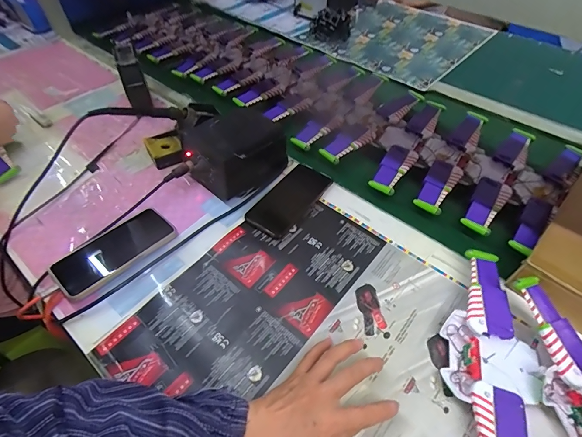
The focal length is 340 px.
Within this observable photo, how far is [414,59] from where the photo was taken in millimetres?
881

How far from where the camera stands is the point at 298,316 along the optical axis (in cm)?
44.3

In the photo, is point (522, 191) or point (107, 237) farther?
point (522, 191)

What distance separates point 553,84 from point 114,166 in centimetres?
100.6

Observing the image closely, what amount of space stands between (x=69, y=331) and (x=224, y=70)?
2.065ft

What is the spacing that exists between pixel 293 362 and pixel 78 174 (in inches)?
19.27

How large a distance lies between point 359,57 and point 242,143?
0.520 m

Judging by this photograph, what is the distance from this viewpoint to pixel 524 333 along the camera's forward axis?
1.437 feet

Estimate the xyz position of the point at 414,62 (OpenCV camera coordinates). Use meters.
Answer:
(0.320, -0.403, 0.868)

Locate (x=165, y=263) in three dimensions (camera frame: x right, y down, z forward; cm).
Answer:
(-18.2, 6.6, 48.7)

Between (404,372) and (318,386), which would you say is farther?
(404,372)

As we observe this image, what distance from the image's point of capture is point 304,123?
2.223 feet

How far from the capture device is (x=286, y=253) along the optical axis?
503 millimetres

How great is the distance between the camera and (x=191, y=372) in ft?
1.307

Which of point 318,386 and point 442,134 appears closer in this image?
point 318,386

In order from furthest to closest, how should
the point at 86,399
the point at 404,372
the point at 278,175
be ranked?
1. the point at 278,175
2. the point at 404,372
3. the point at 86,399

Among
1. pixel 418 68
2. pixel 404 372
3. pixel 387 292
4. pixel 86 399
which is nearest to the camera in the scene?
pixel 86 399

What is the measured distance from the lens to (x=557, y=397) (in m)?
0.363

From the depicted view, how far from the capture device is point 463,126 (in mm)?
645

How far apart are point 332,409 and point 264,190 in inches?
13.81

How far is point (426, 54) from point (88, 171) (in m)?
0.856

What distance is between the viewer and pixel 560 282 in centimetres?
41.1

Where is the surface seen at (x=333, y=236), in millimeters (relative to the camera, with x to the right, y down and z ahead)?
(66, 28, 520)
